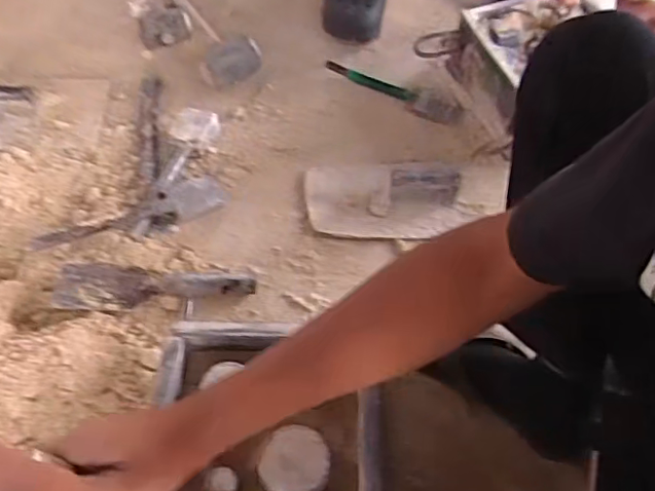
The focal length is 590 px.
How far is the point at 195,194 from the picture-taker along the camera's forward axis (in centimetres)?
90.0

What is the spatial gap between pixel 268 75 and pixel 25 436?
26.90 inches

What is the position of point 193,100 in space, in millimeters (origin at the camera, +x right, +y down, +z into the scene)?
(-231, -251, 1021)

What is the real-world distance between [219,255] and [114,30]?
21.40 inches

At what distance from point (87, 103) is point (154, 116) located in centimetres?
11.5

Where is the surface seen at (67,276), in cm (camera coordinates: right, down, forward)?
(-35.3, 4.3, 80.3)

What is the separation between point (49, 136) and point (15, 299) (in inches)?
12.07

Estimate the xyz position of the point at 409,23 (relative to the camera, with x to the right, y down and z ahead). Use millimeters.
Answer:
(154, -417, 1107)

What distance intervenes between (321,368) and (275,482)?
227mm

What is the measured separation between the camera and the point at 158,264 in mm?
844

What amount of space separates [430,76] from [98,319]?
2.242 feet

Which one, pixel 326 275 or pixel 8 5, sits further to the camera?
pixel 8 5

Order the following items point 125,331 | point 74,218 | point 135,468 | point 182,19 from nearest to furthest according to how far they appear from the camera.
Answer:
1. point 135,468
2. point 125,331
3. point 74,218
4. point 182,19

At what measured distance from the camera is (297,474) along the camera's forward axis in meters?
0.606

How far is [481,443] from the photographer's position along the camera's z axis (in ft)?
2.458

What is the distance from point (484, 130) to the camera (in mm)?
983

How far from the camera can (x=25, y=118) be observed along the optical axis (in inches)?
38.59

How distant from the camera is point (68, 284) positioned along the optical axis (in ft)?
2.615

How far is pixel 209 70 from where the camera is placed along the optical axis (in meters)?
1.022

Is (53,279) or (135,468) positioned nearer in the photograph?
(135,468)

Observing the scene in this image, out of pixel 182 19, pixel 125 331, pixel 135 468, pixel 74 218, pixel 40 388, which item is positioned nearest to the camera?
pixel 135 468

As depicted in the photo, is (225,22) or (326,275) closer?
(326,275)

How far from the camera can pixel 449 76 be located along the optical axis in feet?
3.400
